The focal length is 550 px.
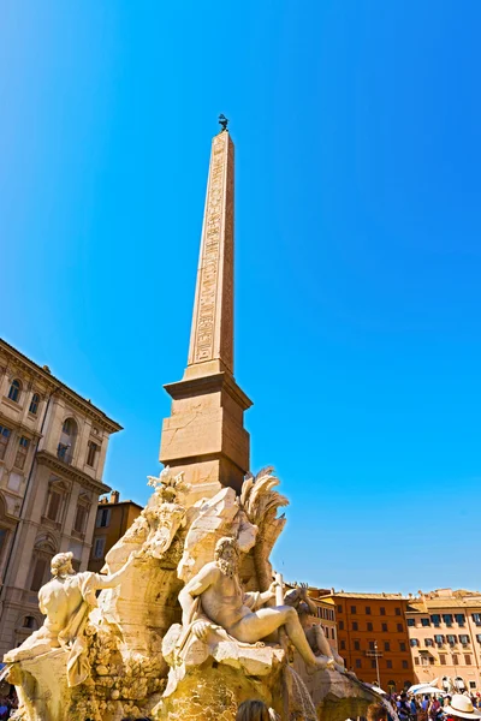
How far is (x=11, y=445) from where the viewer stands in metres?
20.1

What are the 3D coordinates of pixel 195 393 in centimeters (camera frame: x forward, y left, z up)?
(784, 64, -47)

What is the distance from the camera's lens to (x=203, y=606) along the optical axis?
4633 mm

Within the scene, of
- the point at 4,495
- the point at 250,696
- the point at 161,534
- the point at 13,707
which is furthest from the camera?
the point at 4,495

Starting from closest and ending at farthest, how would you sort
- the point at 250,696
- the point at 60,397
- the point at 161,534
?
the point at 250,696, the point at 161,534, the point at 60,397

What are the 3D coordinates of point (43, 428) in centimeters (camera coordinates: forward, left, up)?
(2181, 781, -270)

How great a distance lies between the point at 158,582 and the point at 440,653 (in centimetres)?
4294

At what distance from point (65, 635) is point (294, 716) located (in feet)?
7.18

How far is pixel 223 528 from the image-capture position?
592 cm

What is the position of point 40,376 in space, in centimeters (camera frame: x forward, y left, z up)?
(2200, 802, -65)

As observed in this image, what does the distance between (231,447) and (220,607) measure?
2.87m

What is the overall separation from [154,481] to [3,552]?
49.0 ft

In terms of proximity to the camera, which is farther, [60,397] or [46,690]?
[60,397]

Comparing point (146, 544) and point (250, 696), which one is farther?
point (146, 544)

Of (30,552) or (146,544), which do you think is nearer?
(146,544)

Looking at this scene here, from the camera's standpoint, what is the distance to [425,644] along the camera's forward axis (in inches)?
1655

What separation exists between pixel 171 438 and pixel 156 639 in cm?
253

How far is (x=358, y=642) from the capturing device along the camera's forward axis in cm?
4381

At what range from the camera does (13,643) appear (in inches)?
708

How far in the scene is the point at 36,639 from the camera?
511 centimetres

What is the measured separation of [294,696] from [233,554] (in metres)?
1.22

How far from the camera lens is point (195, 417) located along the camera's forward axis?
7.53 m

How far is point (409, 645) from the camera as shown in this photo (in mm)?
42812
